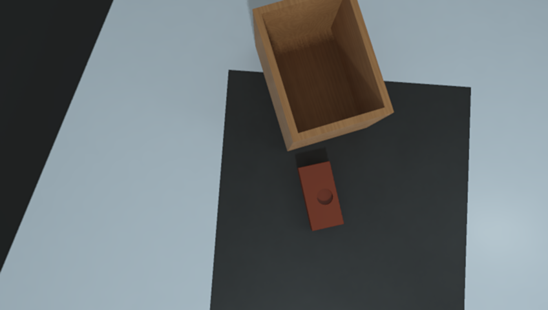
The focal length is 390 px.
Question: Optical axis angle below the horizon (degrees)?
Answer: 86°

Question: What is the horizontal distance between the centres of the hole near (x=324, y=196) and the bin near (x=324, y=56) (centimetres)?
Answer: 15.8 cm

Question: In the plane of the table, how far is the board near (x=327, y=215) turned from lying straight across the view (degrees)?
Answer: 78°

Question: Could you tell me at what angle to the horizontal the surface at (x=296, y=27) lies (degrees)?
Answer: 90°

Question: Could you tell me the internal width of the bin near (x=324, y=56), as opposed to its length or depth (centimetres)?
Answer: 10.2 cm

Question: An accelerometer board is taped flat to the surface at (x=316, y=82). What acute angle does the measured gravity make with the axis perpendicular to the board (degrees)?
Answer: 0°

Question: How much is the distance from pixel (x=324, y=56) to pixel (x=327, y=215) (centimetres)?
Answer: 22.4 cm

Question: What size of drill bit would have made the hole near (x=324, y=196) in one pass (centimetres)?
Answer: 2.2 cm

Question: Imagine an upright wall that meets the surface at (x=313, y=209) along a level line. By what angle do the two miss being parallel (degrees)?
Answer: 90°

